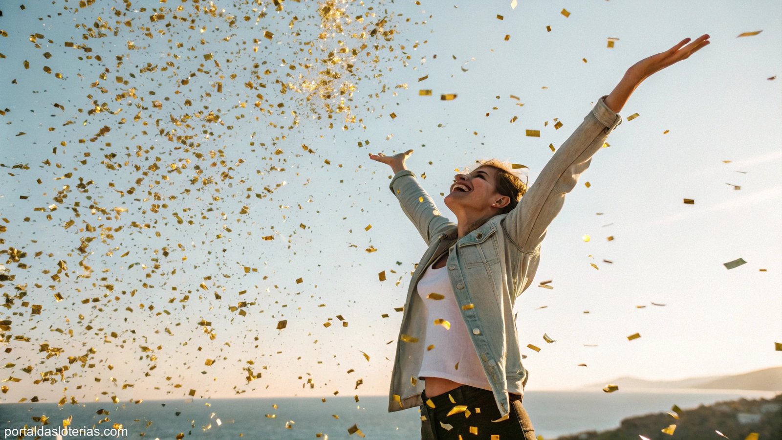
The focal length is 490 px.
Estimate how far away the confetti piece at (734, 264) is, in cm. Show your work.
Edges: (724, 267), (745, 260)
Actual size ≈ 14.1 cm
Size in pixels = √((745 - 724)² + (267 - 260)²) = 22 px
Distance = focal length × actual size / size in pixels = 490 × 14.1 / 22 = 314.0 cm
